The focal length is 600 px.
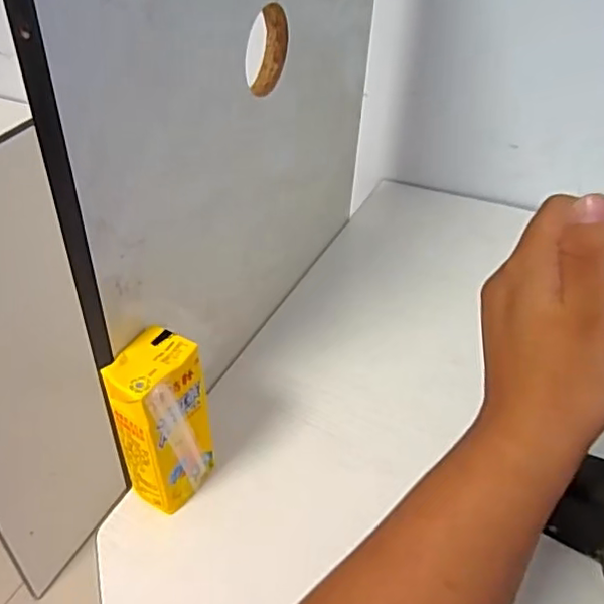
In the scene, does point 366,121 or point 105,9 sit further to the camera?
point 366,121

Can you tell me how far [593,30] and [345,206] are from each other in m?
0.278

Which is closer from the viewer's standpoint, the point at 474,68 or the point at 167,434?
the point at 167,434

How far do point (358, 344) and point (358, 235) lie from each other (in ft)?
0.611

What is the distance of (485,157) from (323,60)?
0.296m

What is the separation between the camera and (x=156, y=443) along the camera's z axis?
37.1 cm

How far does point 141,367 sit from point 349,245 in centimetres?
39.3

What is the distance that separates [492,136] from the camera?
0.724 metres

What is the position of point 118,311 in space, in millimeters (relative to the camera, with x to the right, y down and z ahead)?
(-113, 6, 350)

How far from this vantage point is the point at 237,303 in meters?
0.503

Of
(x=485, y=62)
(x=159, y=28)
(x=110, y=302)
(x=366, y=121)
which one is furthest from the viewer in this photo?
(x=366, y=121)

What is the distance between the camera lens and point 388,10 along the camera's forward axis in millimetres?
682

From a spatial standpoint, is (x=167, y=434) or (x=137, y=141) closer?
(x=137, y=141)

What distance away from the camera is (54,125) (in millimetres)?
260

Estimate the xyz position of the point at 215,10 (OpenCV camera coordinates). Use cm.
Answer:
(-5.3, -17.0, 34.5)

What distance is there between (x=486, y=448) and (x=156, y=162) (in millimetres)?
227

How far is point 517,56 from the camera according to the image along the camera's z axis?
67.2 cm

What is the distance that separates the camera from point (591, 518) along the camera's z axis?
382 millimetres

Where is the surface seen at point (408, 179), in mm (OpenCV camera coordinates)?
(122, -154, 791)

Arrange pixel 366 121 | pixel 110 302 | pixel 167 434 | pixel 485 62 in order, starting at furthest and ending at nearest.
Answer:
pixel 366 121 → pixel 485 62 → pixel 167 434 → pixel 110 302

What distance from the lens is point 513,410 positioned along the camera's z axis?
11.09 inches

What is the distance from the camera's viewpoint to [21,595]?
1089 mm

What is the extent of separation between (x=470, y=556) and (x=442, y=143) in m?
0.574
